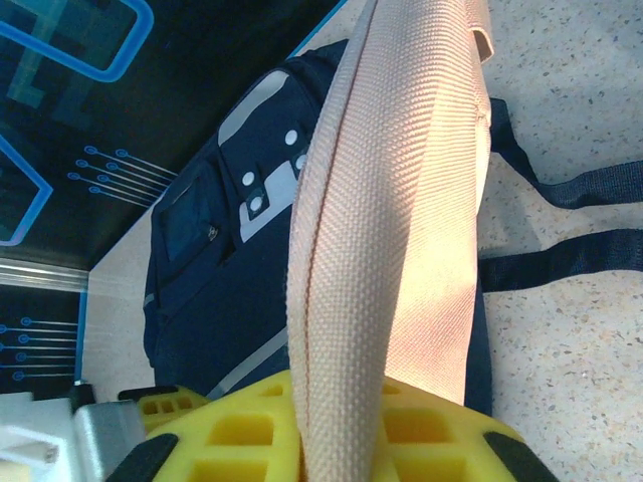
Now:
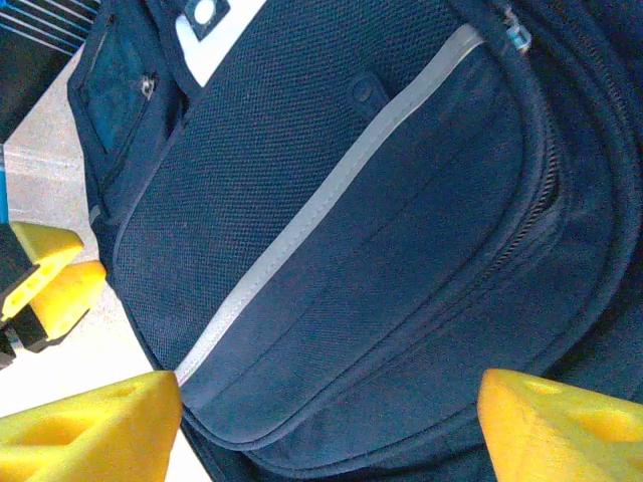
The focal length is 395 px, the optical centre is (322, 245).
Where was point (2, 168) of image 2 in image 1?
[86, 290]
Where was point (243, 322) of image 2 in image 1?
hidden
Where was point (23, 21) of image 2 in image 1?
[117, 189]
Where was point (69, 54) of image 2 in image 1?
[146, 207]
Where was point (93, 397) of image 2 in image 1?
on the gripper
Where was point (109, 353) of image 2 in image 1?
hidden
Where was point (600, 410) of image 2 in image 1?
on the gripper
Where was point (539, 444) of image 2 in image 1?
on the gripper
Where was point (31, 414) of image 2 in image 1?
on the gripper
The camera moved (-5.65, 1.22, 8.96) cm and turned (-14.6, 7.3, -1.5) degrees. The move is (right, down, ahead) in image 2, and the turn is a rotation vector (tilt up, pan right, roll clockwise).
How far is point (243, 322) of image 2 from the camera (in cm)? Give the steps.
Same point in image 1: hidden, so can't triangulate
Estimated depth ≈ 18.2 cm
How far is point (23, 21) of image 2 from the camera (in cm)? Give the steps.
Same point in image 1: (117, 189)
Lens distortion: small
Without the rotation = (117, 189) rotated by (14.6, -7.3, 1.5) degrees = (31, 63)
Parallax in y = 63 - 21 = 42 px
Pixels from centre = 63 - 245 = -182 px
Depth = (focal length × move down - pixels from centre × move ahead) / parallax = (395 × 1.22 - (-182) × 8.96) / 42 = (481.9 - (-1630.72)) / 42 = 2112.62 / 42 = 50.3 cm
